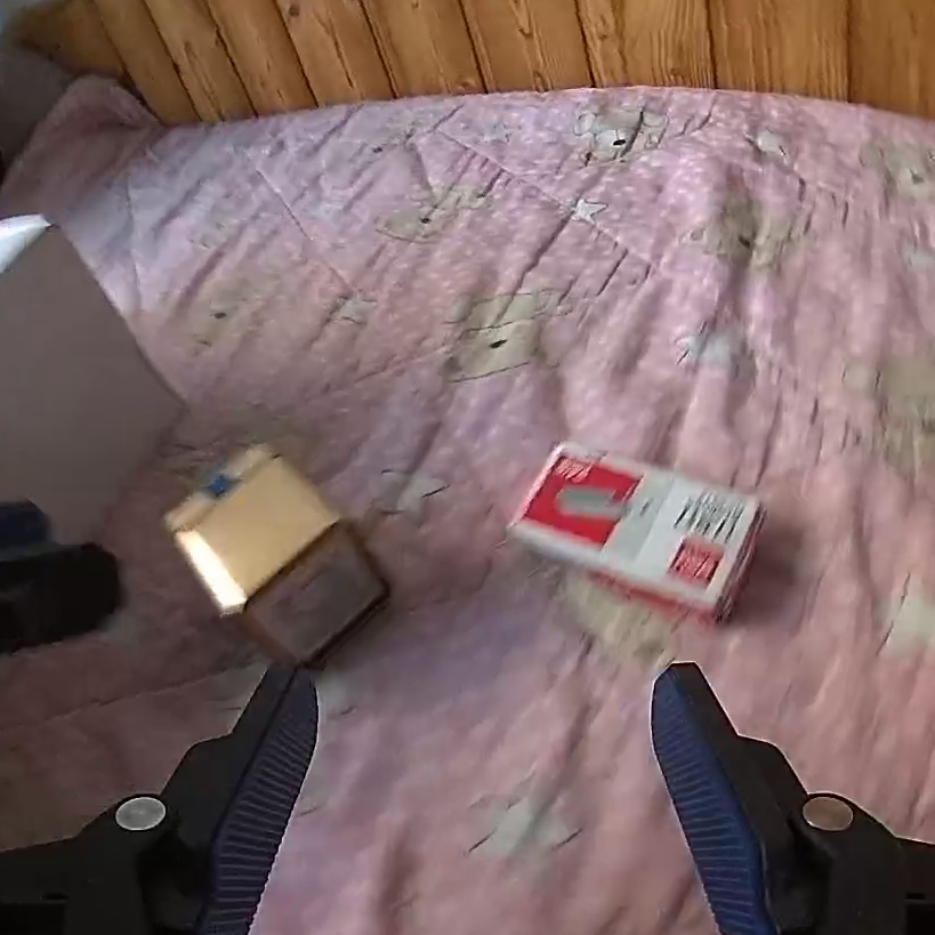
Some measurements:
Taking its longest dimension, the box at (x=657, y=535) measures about 0.071 m.
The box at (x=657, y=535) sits 0.202 m from the camera.
